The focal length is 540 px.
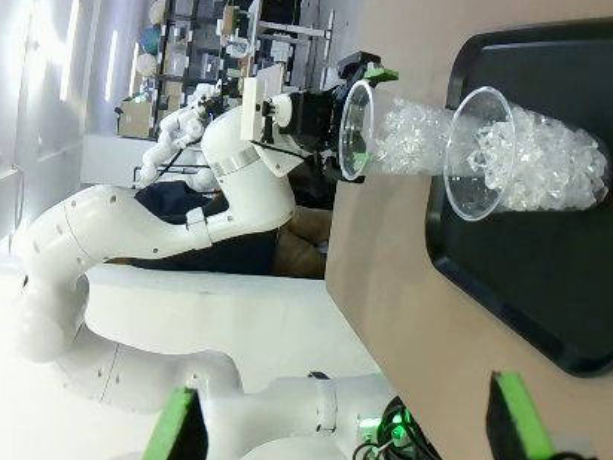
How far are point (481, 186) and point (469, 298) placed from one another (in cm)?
20.8

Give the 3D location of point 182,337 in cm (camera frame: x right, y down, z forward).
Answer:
(-26.4, 22.8, 111.8)

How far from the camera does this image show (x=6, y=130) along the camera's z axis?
10.762 feet

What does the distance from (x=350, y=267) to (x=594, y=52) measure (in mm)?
615

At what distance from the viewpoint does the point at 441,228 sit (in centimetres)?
60.8

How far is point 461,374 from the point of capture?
54.7 cm

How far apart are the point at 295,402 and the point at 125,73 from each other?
4.970m

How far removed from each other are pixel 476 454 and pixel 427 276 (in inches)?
8.85

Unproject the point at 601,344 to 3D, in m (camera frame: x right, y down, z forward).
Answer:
(0.219, 0.084, 0.355)

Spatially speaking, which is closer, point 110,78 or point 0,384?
point 0,384

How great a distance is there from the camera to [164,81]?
4.942 metres

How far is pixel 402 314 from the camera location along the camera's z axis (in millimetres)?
702

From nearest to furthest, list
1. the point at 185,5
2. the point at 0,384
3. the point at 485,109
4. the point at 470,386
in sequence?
the point at 485,109, the point at 470,386, the point at 0,384, the point at 185,5

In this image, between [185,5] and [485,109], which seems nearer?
[485,109]

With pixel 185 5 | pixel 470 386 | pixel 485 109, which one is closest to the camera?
pixel 485 109

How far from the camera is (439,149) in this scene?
0.438m

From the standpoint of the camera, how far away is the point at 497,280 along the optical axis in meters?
0.500

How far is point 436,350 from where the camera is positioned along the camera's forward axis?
23.83 inches

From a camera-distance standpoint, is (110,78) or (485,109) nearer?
(485,109)

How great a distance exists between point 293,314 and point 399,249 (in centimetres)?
47.8

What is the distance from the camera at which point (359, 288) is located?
2.891 ft

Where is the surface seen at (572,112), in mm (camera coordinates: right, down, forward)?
(219, -96, 404)

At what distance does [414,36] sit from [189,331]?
74.3 cm
